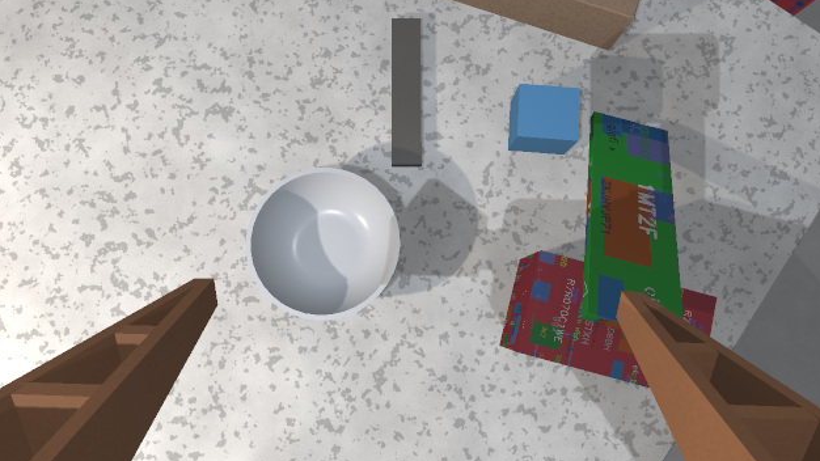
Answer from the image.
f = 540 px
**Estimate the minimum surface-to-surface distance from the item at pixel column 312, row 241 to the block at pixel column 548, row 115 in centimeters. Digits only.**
9

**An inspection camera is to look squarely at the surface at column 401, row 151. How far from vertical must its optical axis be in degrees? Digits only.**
0

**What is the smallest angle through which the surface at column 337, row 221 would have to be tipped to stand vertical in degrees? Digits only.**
90

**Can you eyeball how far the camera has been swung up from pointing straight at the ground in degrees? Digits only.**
8

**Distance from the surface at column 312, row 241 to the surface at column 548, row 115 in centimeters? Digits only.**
17

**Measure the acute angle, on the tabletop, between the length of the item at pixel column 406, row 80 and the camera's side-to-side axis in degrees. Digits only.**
90

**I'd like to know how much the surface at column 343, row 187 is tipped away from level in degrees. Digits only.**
57

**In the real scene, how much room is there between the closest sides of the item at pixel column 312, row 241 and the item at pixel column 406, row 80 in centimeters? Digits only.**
3

